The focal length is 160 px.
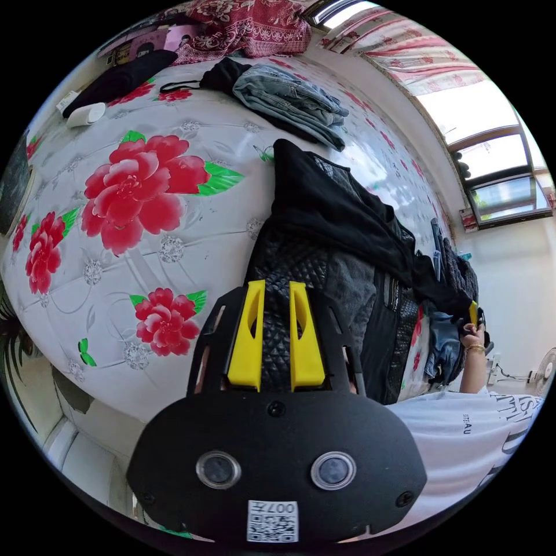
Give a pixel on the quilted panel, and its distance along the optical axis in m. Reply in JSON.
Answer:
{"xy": [284, 271], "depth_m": 0.235}

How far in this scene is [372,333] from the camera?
1.018 feet

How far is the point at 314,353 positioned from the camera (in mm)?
72

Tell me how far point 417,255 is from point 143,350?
788 millimetres

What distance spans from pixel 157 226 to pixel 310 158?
269 mm

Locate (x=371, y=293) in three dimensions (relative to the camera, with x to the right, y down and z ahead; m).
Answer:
(0.187, 0.021, 0.301)

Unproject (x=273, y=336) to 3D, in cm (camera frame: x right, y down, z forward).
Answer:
(-0.9, 7.0, 20.5)

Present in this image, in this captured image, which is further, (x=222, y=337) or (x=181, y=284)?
(x=181, y=284)

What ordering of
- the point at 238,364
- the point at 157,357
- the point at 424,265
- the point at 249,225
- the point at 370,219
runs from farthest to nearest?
the point at 424,265 > the point at 370,219 > the point at 249,225 > the point at 157,357 > the point at 238,364

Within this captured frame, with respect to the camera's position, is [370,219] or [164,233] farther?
[370,219]

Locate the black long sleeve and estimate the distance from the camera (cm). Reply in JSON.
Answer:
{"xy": [329, 214], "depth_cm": 24.3}

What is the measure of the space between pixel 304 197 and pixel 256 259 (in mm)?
114

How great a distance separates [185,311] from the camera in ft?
0.590

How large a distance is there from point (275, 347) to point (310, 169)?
283 mm

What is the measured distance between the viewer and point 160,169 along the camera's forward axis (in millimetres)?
167

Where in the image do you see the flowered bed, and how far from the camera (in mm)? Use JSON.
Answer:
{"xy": [145, 191], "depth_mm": 159}

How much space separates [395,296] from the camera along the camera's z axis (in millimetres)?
366

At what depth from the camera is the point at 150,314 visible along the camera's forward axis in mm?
159

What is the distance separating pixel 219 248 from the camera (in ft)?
0.671

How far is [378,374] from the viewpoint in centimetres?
31.7
